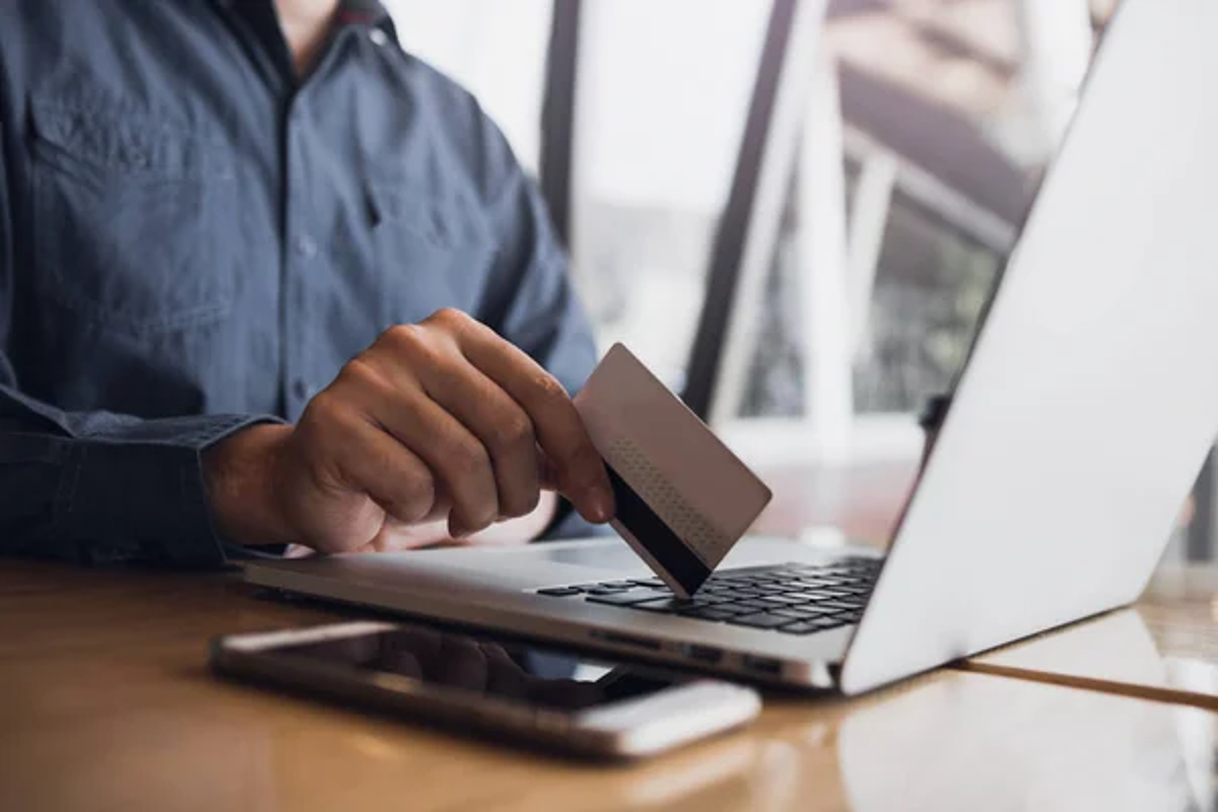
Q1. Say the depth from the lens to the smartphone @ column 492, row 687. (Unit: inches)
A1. 19.6 inches.

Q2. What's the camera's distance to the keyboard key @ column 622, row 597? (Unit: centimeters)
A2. 61.2 centimeters.

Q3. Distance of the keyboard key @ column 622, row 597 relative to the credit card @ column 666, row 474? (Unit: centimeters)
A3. 4.9 centimeters.

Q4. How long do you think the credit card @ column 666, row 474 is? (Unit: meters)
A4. 0.083 meters.

